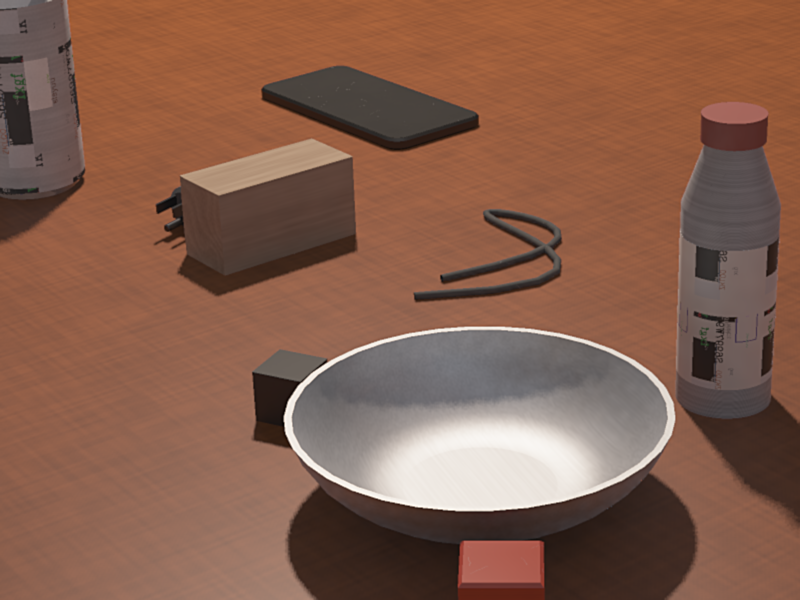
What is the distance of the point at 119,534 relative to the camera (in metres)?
0.819

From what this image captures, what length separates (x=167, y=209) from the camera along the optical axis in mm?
1123

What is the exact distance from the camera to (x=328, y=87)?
1345 millimetres

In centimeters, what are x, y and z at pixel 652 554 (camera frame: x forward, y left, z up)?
(79.0, -10.5, -10.6)

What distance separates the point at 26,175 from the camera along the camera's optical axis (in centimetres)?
117.5

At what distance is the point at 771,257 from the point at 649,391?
0.089m

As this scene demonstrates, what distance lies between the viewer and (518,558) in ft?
2.397

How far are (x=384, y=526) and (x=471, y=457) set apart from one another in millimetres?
91

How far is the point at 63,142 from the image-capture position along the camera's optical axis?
118.0 centimetres

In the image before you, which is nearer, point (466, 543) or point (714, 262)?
point (466, 543)

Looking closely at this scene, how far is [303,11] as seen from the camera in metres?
1.556

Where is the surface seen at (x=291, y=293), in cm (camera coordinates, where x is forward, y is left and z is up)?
(104.4, 6.0, 0.4)

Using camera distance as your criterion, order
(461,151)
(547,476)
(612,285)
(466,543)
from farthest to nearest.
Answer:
1. (461,151)
2. (612,285)
3. (547,476)
4. (466,543)

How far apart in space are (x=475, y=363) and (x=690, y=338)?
10.2 centimetres

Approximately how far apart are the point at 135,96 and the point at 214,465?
21.85 inches

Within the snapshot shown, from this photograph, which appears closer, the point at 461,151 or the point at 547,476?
the point at 547,476

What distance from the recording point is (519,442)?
0.872m
